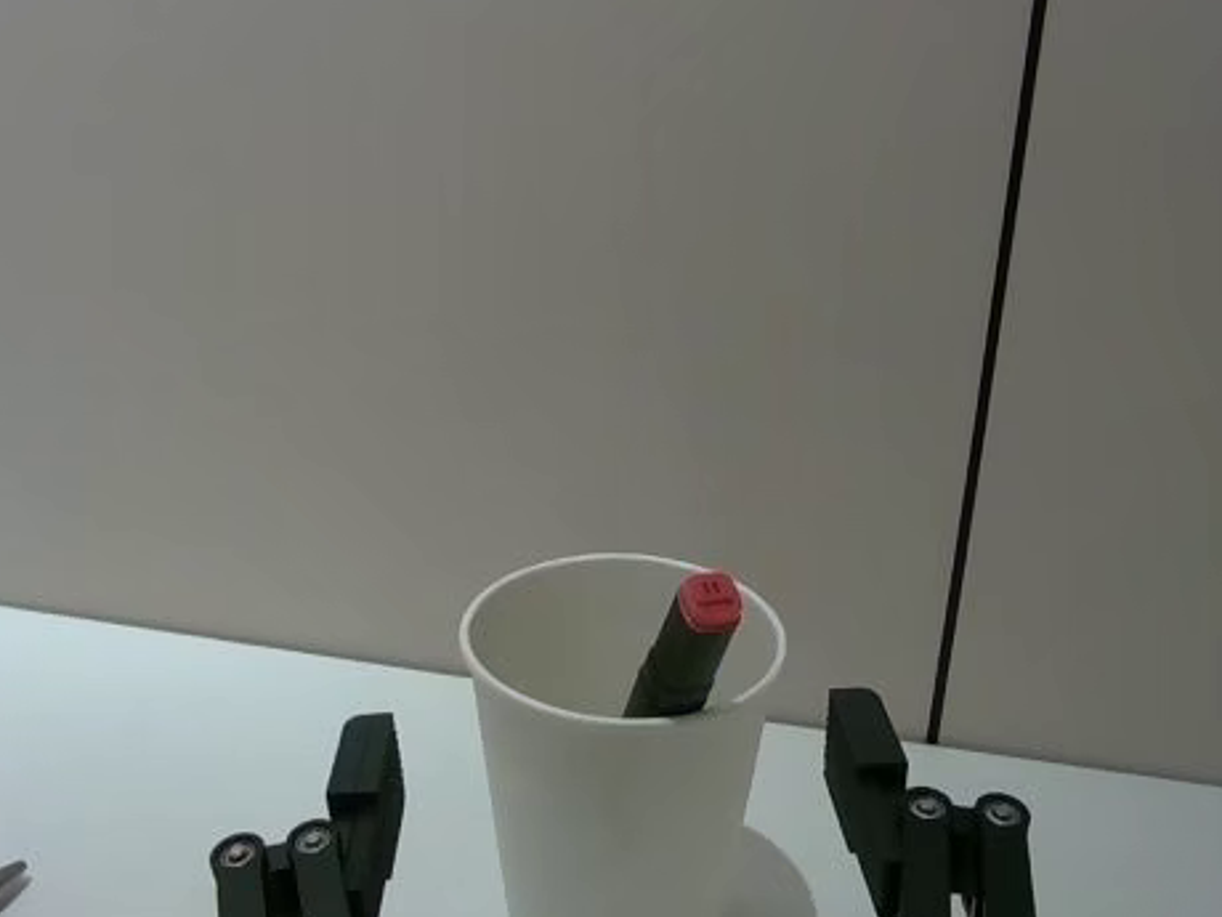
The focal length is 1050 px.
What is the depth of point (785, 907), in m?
0.35
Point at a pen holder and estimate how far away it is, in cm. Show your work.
Location: (614, 809)
Opposite edges: (486, 764), (758, 737)
Size in the image = √((758 − 486)² + (764 − 737)²) = 273 px
Real size ≈ 7.1 cm
Depth = focal length × real size / size in the image = 1050 × 7.1 / 273 = 27.3 cm
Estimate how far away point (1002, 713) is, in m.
0.41
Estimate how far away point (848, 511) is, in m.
0.40
